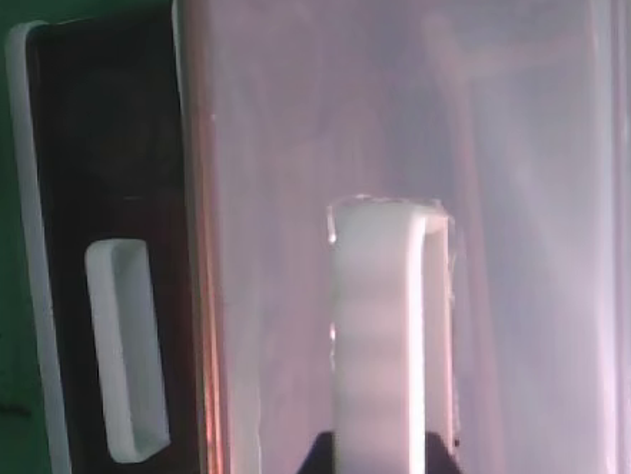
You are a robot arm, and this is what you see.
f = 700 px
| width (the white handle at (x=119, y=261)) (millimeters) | 32 |
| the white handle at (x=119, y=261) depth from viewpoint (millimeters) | 359 |
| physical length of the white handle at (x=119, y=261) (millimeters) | 111 |
